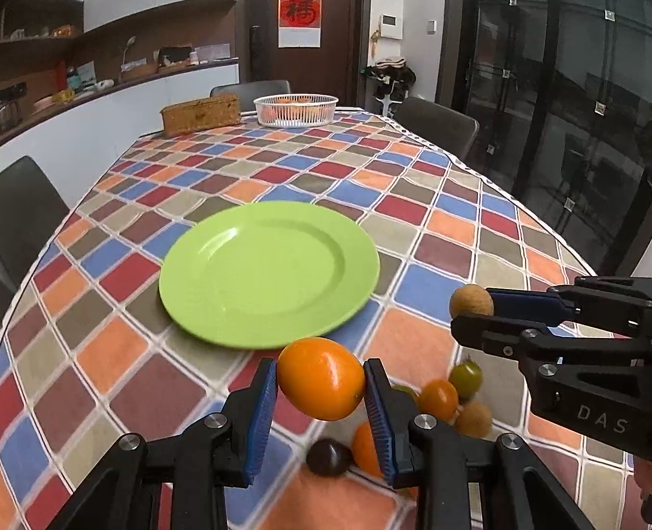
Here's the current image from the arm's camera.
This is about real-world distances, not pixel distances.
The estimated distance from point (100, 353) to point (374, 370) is 25.1 cm.
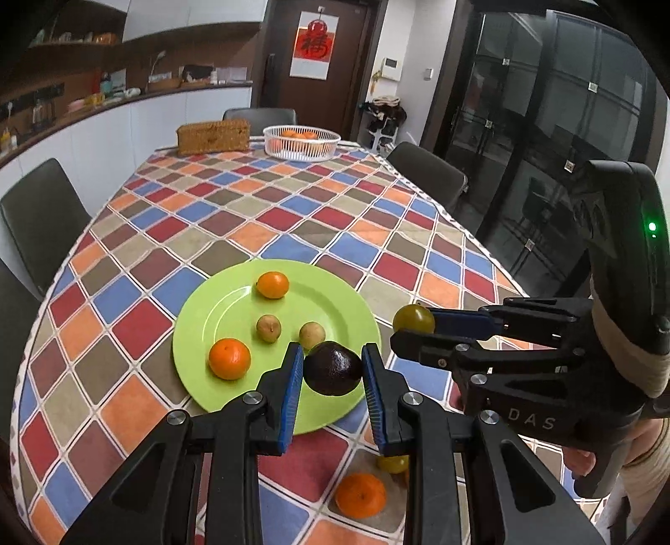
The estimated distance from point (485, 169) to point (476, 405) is 172.5 cm.
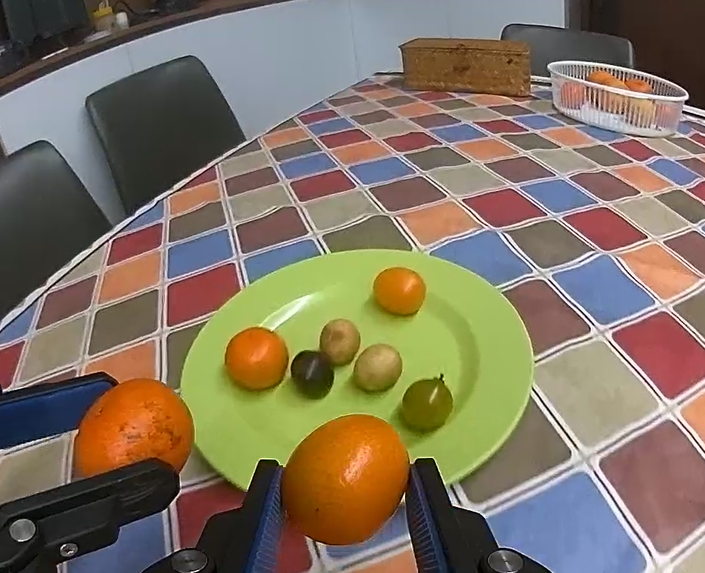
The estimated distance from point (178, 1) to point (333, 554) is 174.5 cm.
